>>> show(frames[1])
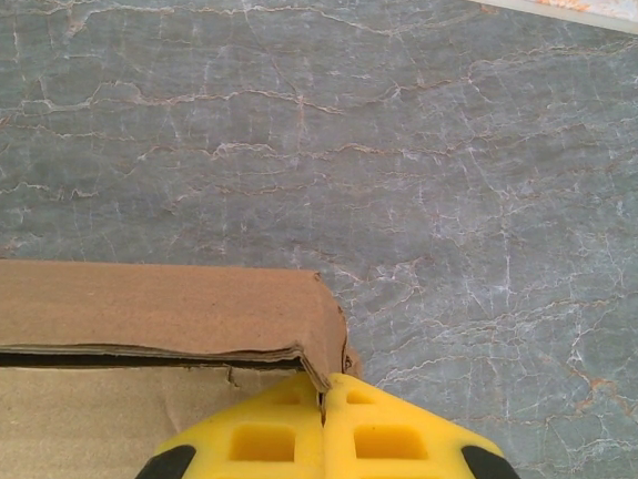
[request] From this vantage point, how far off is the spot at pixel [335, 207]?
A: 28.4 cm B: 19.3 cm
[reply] A: 28.4 cm
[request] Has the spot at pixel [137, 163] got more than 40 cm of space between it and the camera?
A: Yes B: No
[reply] B: No
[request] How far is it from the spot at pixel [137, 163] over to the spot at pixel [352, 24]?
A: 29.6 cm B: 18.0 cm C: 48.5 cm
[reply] B: 18.0 cm
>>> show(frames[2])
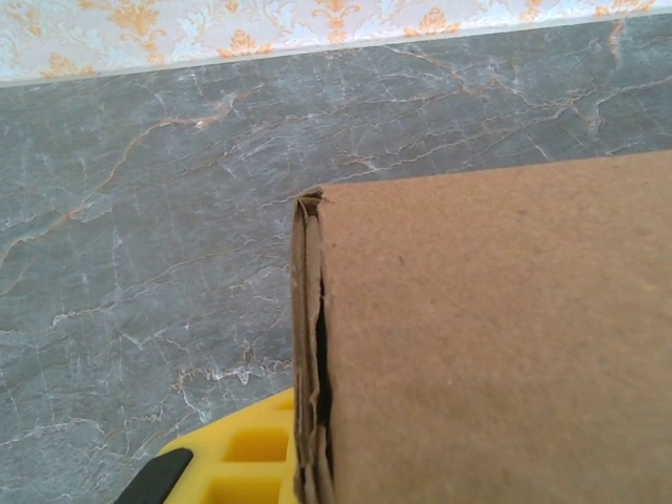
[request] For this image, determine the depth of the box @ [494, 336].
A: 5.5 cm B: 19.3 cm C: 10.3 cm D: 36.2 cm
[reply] A: 5.5 cm
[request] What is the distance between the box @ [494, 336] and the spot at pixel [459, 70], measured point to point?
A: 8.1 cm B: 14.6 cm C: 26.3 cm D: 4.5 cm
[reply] C: 26.3 cm
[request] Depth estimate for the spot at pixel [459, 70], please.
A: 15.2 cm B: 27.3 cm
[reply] B: 27.3 cm
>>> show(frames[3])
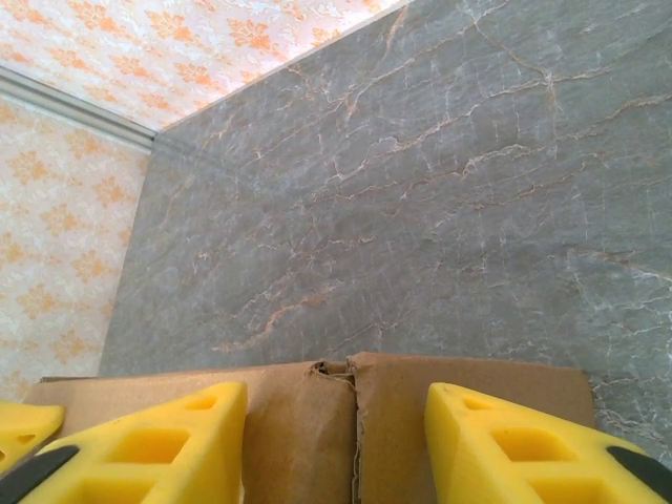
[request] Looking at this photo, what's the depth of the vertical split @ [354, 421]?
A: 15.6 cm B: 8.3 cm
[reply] B: 8.3 cm
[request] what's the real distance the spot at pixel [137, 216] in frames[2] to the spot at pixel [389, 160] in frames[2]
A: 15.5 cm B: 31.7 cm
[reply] A: 15.5 cm
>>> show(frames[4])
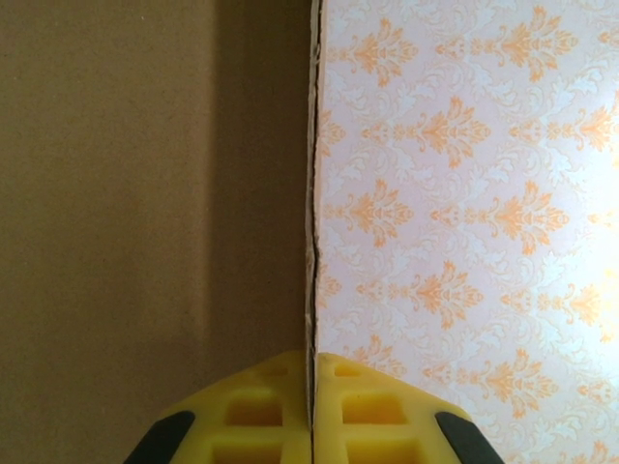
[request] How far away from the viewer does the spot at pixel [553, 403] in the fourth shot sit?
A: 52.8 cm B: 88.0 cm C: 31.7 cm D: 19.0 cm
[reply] C: 31.7 cm
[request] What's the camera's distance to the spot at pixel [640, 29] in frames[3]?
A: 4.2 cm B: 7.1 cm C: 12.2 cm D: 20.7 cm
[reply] D: 20.7 cm
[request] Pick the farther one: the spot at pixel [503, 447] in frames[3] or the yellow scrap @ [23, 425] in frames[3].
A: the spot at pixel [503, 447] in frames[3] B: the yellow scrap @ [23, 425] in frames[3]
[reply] B: the yellow scrap @ [23, 425] in frames[3]
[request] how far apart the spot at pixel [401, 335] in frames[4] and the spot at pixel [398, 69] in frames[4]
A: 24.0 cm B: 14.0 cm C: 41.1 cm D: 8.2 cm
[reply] A: 24.0 cm
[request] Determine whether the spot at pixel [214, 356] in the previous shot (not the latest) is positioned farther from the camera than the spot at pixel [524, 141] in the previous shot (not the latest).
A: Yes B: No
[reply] A: Yes
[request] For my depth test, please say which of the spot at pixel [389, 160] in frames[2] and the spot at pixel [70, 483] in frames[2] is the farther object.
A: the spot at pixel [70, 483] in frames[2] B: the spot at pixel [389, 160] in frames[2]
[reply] B: the spot at pixel [389, 160] in frames[2]
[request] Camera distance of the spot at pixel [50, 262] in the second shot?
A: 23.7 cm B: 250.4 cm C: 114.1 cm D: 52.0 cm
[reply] A: 23.7 cm
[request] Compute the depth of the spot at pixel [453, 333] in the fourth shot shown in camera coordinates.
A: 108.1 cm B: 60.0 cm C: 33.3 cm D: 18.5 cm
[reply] C: 33.3 cm
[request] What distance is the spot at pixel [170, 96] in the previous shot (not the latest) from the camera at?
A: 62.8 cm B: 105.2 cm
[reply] A: 62.8 cm
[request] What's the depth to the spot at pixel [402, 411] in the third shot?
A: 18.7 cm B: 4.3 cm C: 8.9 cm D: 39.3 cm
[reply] C: 8.9 cm
